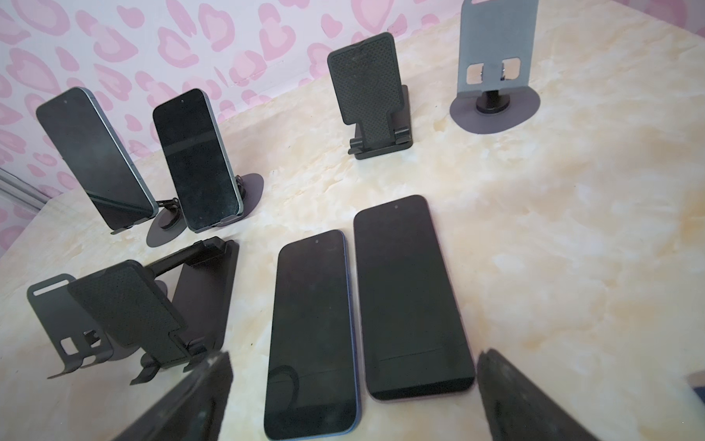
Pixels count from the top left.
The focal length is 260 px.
The camera is separated from the spot at 67,401 by 0.27 m.
Depth comparison of the spot at 61,168 and the spot at 275,296: the farther is the spot at 61,168.
Straight-line distance, the spot at 61,168 to the spot at 499,416: 0.93 m.
The depth of the spot at 102,83 is 0.49 m.
